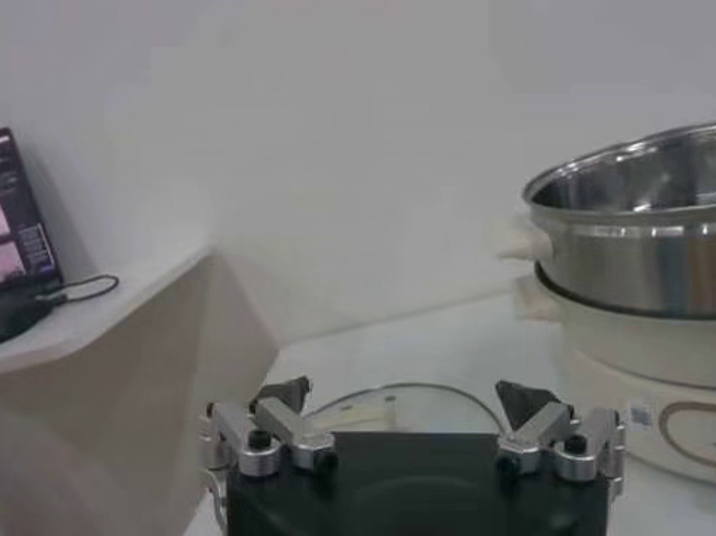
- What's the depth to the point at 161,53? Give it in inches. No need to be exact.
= 29
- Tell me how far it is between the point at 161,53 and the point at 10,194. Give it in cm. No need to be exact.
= 34
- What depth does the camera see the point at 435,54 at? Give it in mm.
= 684
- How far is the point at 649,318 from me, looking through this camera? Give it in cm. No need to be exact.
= 31
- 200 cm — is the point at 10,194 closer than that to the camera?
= Yes.
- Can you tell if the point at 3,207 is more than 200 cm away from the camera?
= No.
